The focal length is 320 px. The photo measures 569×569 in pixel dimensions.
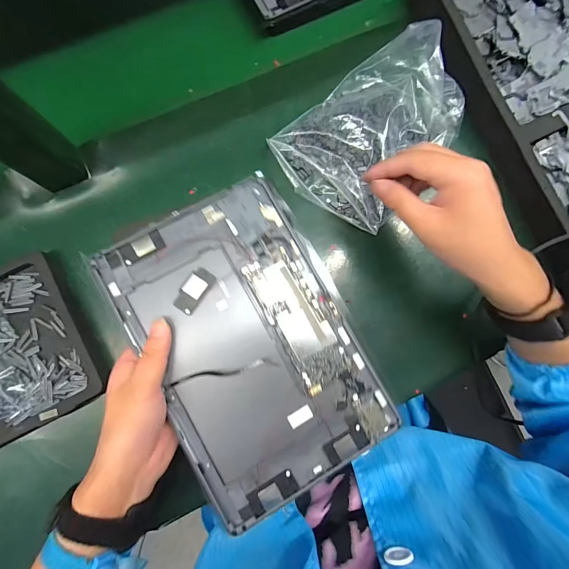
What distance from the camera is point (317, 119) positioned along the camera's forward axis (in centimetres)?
35.0

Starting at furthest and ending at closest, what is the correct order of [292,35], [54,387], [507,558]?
[292,35] > [54,387] > [507,558]

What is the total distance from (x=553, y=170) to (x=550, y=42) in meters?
0.133

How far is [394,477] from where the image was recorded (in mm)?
292

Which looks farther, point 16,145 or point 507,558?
point 16,145

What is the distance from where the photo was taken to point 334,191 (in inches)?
13.80

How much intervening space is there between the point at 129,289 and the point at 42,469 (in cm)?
21.2

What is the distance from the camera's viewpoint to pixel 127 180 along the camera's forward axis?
34.2cm

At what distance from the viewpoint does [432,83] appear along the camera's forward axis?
1.044 feet

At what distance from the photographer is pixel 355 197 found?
1.128ft

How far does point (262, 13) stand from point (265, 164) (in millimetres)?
165

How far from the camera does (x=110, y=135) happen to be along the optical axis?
338 mm

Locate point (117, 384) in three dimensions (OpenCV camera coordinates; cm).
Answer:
(-13.0, 7.8, 24.9)

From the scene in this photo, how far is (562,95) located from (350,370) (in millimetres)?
368

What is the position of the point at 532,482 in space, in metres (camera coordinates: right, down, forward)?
(0.188, 0.151, 0.243)

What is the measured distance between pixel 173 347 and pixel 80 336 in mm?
113

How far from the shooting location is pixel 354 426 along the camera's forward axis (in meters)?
0.272

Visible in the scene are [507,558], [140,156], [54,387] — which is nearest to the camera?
[507,558]

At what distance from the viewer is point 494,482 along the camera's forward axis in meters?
0.259

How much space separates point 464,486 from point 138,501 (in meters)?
0.261

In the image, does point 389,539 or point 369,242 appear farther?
point 369,242

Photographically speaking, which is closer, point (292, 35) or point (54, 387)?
point (54, 387)

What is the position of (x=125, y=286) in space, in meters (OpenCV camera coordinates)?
(-0.136, 0.001, 0.274)
